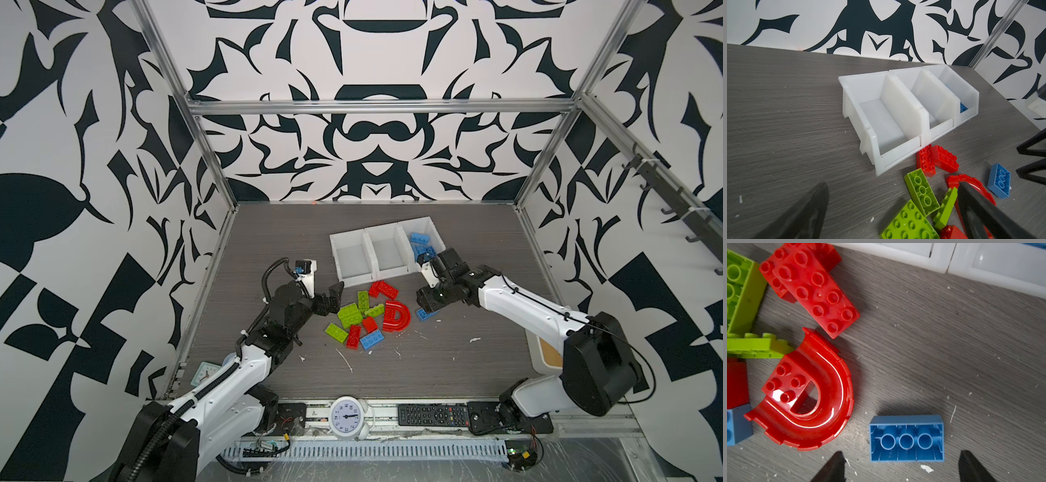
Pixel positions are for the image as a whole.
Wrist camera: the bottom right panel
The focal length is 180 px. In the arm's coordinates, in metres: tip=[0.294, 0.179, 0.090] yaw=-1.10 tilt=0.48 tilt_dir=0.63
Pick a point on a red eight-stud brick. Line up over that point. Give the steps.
Red eight-stud brick: at (815, 290)
Going straight down, the gripper lands at: (908, 421)
Offset right in the picture ≈ -0.072 m
Offset up in the picture ≈ 0.102 m
Picture right, in the arm's axes = (cos(yaw), sin(yaw)) = (cos(-1.10), sin(-1.10)) = (0.454, -0.891)
Picture up, in the arm's axes = (-sin(yaw), cos(yaw)) = (0.891, 0.454)
Move = offset right × picture right + offset up × picture up = -0.072 × (0.454, -0.891) + 0.102 × (0.891, 0.454) = (0.058, 0.110) m
Goal = tip + move = (0.294, 0.179) + (0.058, 0.110) = (0.352, 0.289) m
Length of the move = √(0.058² + 0.110²) = 0.124 m
Already lined up (within 0.02 m)? 0.124 ≥ 0.02, so no
